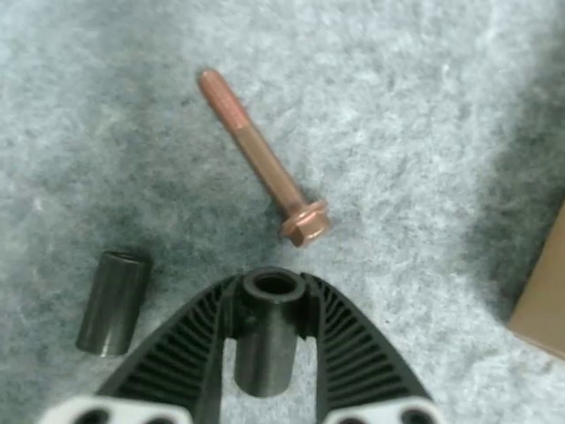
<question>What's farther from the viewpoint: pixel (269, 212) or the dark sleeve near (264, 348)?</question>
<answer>Pixel (269, 212).</answer>
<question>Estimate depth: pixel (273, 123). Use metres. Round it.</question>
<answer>0.15 metres.</answer>
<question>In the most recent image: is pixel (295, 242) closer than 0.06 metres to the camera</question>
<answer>No.</answer>
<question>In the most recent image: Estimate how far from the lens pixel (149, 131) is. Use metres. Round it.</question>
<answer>0.15 metres.</answer>
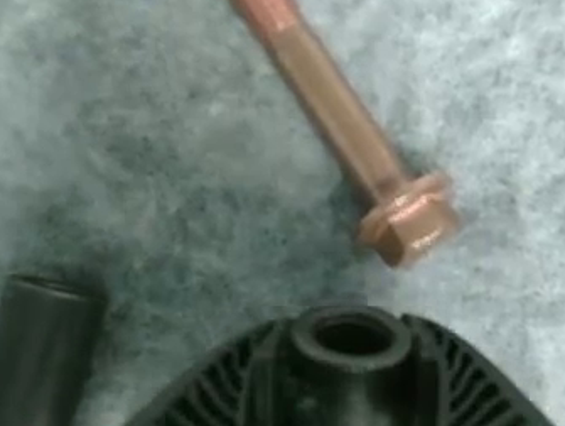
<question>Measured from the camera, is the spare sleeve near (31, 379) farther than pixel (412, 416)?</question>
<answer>Yes.</answer>
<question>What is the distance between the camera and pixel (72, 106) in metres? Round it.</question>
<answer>0.15 metres.</answer>
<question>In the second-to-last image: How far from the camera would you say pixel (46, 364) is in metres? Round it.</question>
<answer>0.15 metres.</answer>
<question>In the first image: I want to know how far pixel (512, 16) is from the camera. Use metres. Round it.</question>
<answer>0.15 metres.</answer>
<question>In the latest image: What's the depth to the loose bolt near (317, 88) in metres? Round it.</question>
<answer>0.14 metres.</answer>
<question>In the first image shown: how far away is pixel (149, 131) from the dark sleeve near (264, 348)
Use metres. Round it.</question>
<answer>0.09 metres.</answer>
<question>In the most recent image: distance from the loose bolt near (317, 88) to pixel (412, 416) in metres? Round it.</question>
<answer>0.06 metres.</answer>
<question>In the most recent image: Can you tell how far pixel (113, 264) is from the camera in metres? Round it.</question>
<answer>0.15 metres.</answer>
